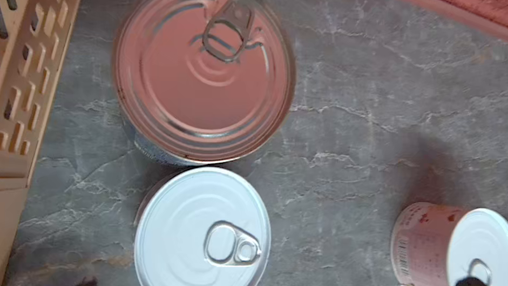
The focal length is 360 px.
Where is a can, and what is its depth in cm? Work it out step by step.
Location: (203, 61)
Edge pixels: (115, 84), (291, 52)
Size in the image = √((291 − 115)² + (84 − 52)²) = 179 px
Real size ≈ 8.5 cm
Depth = focal length × real size / size in the image = 360 × 8.5 / 179 = 17.1 cm
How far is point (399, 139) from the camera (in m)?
0.34
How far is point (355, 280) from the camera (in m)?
0.29
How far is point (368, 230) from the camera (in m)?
0.31
